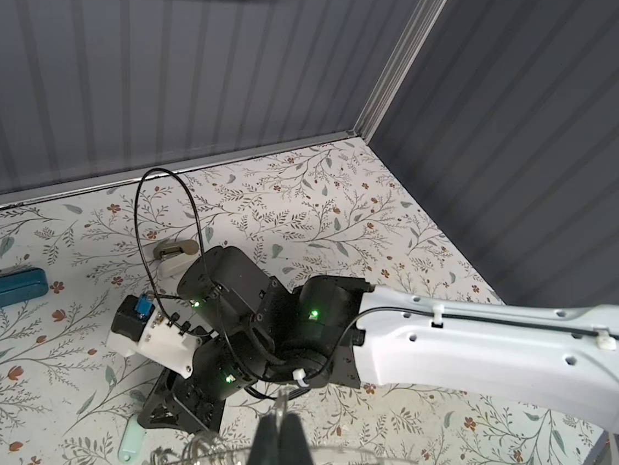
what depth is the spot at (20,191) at Approximately 55.3 cm.
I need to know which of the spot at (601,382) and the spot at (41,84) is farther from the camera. It's the spot at (41,84).
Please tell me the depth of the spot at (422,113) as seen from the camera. Looks like 85.5 cm.
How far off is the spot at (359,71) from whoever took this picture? Estimated at 82.0 cm.
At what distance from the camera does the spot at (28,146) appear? The depth is 50.9 cm.
